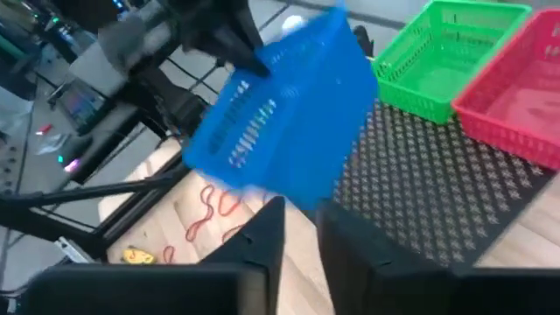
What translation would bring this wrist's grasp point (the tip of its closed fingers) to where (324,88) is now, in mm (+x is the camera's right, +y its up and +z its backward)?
(21, 66, -81)

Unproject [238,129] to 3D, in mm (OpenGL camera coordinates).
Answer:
(-38, 29, -275)

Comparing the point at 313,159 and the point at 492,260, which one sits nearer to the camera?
the point at 313,159

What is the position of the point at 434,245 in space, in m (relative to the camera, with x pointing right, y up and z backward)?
(0.149, -0.082, -0.268)

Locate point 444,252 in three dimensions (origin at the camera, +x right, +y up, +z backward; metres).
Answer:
(0.155, -0.086, -0.260)

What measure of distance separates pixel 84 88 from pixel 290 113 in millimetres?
1223

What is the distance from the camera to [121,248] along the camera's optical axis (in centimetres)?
66.3

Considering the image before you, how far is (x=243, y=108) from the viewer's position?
0.900ft

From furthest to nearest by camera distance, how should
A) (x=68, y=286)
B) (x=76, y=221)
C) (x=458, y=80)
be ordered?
(x=76, y=221) > (x=458, y=80) > (x=68, y=286)

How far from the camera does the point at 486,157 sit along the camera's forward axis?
11.41 inches

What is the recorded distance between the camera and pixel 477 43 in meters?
0.358

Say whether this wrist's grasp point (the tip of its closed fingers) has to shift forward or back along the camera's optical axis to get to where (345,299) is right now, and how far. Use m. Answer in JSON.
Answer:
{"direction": "back", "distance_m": 0.028}

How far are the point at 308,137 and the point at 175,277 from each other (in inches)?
6.40

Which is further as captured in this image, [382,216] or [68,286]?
[382,216]

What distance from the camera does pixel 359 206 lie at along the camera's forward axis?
321mm

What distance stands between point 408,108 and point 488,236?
0.543 ft

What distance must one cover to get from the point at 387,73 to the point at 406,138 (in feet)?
0.310

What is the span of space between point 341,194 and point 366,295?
27.9 cm

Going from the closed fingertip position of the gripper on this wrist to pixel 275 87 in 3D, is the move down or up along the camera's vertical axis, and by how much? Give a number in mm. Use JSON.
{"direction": "up", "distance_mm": 84}

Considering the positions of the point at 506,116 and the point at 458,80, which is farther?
the point at 458,80

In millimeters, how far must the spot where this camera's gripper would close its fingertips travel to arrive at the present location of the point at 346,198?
238

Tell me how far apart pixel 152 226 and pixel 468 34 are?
0.688 metres

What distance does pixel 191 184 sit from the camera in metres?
0.678

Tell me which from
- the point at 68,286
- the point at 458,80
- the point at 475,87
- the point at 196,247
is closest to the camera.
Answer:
the point at 68,286

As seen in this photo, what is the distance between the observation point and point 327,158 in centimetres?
20.8

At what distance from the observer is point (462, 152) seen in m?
0.303

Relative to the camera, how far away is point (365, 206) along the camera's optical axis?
319mm
